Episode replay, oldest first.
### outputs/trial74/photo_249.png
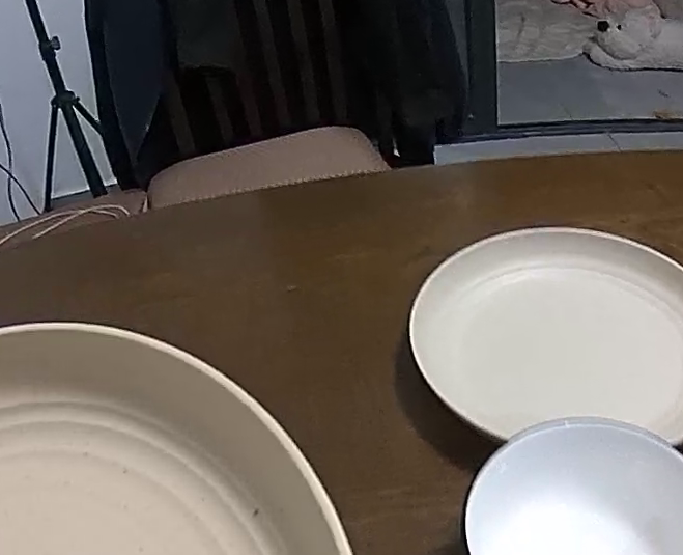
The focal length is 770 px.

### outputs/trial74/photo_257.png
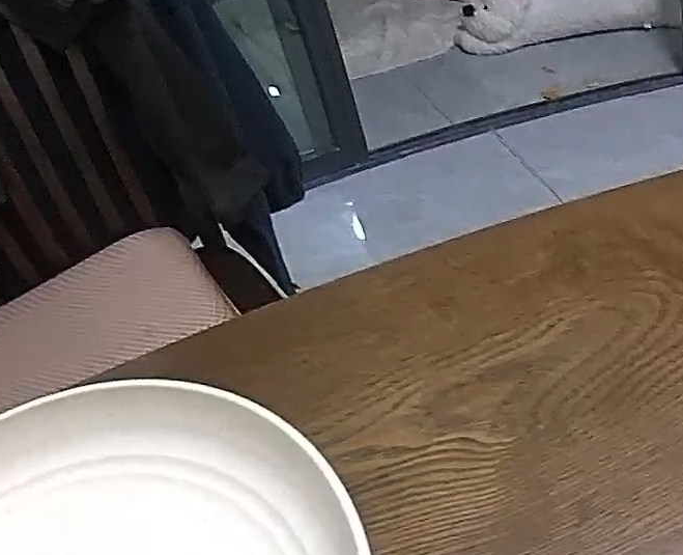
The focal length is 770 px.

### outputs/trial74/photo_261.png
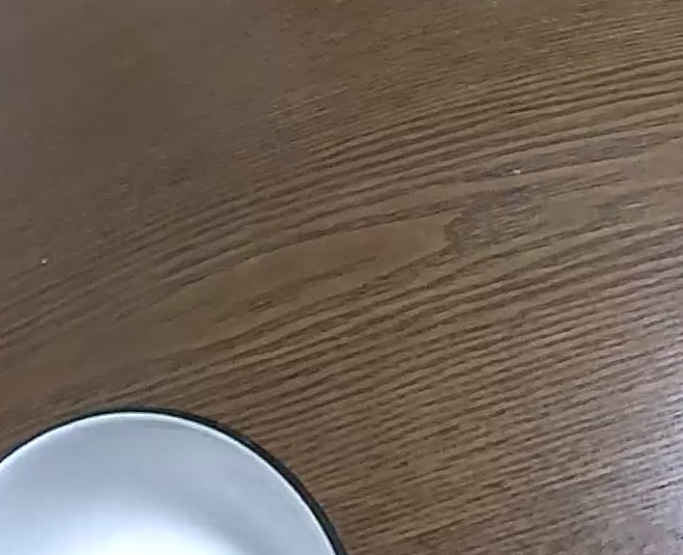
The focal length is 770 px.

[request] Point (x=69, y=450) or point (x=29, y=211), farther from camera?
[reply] point (x=29, y=211)
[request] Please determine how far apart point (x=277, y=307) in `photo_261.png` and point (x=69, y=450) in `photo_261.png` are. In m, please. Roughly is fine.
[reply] 0.1 m
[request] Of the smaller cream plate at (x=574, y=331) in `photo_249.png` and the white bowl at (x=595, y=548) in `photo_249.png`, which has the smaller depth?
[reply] the white bowl
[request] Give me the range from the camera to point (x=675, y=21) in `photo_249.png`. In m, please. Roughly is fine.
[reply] 2.5 m
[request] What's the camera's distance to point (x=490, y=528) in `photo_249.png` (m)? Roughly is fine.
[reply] 0.3 m
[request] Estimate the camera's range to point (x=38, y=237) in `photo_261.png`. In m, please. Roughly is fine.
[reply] 0.3 m
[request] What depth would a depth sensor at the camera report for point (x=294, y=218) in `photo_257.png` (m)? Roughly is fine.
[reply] 1.9 m
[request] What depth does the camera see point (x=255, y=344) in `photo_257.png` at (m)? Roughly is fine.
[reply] 0.4 m
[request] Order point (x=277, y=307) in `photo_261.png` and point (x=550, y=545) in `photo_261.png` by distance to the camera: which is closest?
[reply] point (x=550, y=545) in `photo_261.png`
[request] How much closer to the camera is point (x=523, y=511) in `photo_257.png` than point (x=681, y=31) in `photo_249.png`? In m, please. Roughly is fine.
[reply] 2.2 m
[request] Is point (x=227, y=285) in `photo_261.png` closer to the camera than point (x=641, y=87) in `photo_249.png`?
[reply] yes
